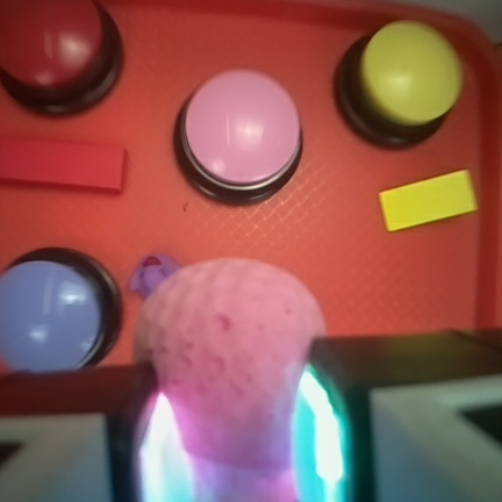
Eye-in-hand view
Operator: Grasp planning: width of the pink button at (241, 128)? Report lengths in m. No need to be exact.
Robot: About 0.07m.
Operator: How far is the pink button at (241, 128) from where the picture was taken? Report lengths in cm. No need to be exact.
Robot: About 23cm.
